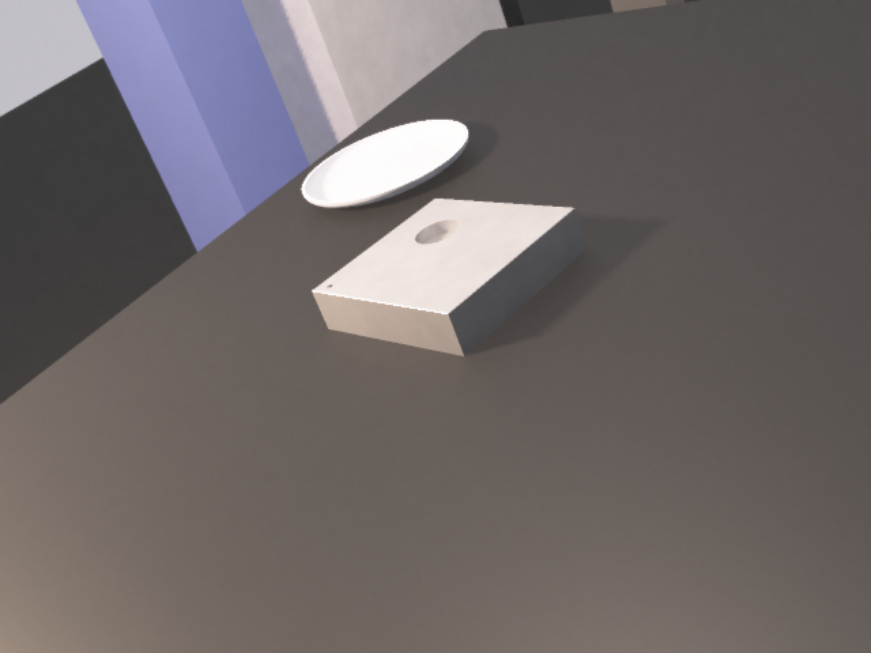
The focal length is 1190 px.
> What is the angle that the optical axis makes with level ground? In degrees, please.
27 deg
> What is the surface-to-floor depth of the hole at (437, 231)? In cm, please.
1.2 centimetres
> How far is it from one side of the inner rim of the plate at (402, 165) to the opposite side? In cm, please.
18.3 centimetres
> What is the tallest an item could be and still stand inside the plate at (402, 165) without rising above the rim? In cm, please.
1.4 centimetres
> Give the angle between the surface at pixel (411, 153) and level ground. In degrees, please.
0 deg
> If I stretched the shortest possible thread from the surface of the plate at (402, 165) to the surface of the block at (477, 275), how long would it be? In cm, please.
12.0 centimetres
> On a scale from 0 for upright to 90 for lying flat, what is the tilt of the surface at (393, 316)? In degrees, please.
0 deg
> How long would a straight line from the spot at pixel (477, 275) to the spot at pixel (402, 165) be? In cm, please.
40.1 centimetres
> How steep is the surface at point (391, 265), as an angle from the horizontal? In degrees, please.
0 deg
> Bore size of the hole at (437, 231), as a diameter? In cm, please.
4.1 centimetres
